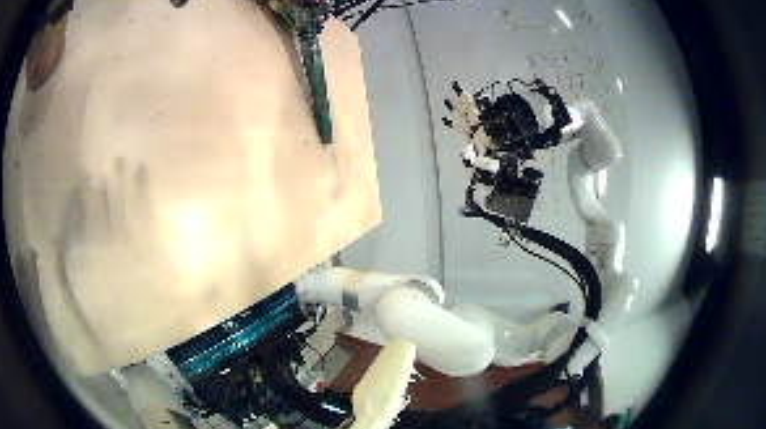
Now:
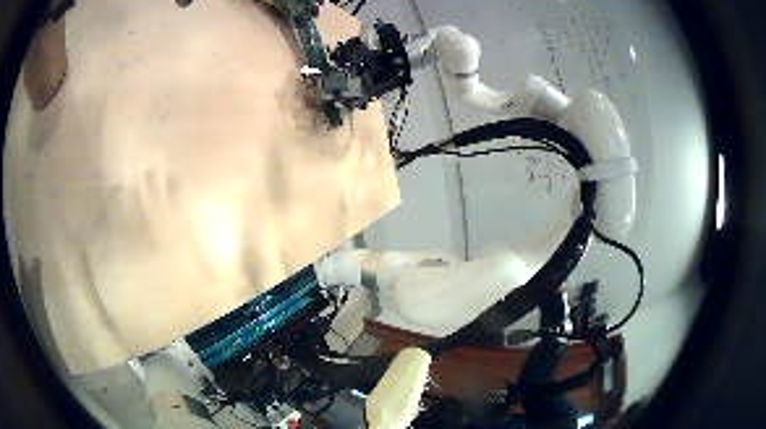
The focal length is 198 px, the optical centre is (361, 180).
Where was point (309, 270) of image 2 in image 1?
[289, 287]
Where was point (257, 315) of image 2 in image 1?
[237, 330]
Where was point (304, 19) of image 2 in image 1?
[308, 32]
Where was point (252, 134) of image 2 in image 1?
[244, 145]
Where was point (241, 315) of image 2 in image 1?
[222, 330]
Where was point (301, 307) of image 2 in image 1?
[280, 323]
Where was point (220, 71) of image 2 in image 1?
[218, 75]
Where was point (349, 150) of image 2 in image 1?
[337, 166]
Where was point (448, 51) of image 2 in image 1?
moved
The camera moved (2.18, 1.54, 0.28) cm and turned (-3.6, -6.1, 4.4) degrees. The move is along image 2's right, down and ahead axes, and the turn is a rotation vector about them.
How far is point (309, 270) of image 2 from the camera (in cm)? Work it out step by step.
Match in image 1: (289, 287)
Lens distortion: too large to triangulate
Depth ≈ 44.6 cm
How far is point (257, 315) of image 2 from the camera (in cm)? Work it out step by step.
Match in image 1: (237, 330)
Lens distortion: too large to triangulate
Depth ≈ 33.6 cm
